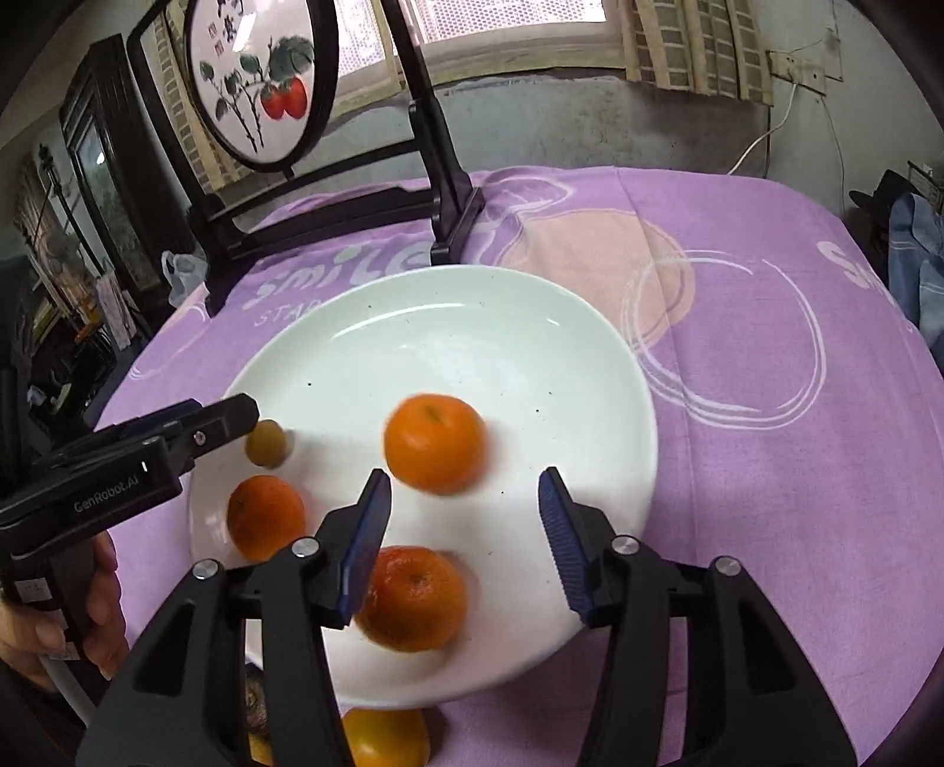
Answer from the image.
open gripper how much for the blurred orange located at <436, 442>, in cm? 4.8
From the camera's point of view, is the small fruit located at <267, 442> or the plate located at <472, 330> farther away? plate
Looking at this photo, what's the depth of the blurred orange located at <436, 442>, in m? 0.148
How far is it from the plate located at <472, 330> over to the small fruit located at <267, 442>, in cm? 14.2
